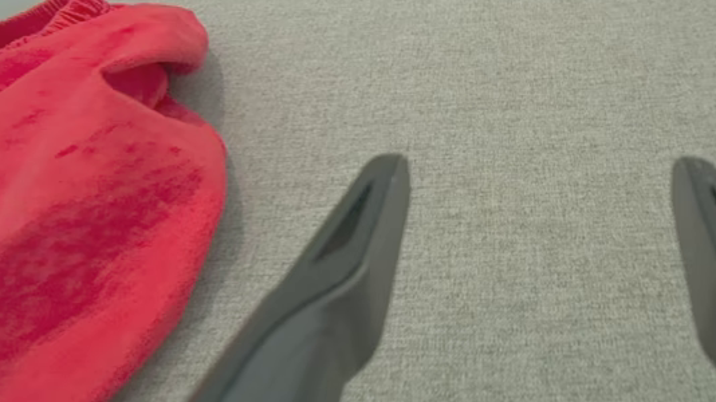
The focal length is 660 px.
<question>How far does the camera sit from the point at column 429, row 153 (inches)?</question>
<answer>The point at column 429, row 153 sits about 10.1 inches away.</answer>
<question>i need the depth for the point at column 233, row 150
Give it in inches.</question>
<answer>The point at column 233, row 150 sits about 11.2 inches away.</answer>
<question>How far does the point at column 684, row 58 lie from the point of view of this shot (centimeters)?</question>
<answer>Its depth is about 26.5 centimeters.</answer>
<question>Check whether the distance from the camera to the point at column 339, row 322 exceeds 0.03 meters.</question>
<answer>yes</answer>
